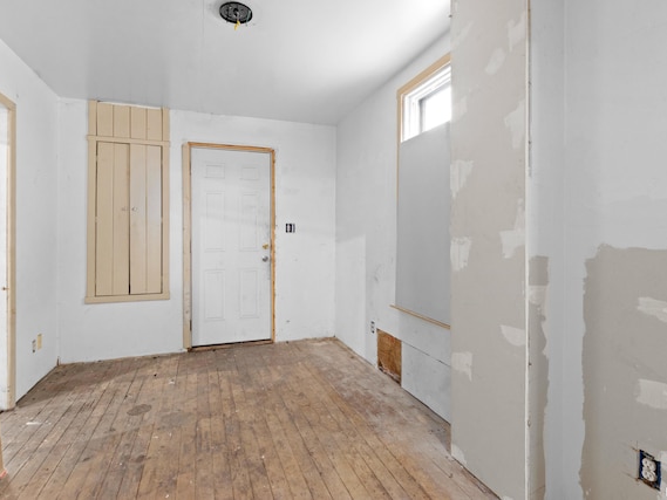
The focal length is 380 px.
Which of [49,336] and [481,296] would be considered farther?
[49,336]

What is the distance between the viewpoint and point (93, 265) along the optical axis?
364 centimetres

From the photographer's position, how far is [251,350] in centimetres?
403

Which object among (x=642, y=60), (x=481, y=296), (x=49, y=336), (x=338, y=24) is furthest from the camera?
(x=49, y=336)

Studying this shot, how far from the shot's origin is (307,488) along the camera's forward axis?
1833 millimetres

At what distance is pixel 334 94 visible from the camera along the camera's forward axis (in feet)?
11.6

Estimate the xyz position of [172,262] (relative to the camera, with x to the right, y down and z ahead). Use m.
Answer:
(-1.65, 0.13, 3.91)

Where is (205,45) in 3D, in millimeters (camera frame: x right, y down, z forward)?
(-893, -1430, 2661)

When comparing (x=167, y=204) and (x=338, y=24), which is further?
(x=167, y=204)

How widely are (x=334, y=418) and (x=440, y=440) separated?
2.22 ft

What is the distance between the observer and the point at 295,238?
14.4 feet

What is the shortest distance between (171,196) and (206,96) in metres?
1.05

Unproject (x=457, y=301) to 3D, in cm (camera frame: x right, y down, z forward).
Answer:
(66, 27, 204)

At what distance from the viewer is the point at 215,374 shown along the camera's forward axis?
3.34 metres

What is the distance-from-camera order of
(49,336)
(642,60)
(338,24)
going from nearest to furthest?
(642,60) → (338,24) → (49,336)

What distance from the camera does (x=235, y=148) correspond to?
412 cm

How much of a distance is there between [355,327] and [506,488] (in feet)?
7.65

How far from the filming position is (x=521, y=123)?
1.63 m

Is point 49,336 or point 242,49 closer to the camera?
point 242,49

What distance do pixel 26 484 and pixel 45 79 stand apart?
3007 millimetres

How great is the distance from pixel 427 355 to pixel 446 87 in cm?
193

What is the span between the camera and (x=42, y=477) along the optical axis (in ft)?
6.24

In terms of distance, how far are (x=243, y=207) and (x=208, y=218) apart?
389 mm
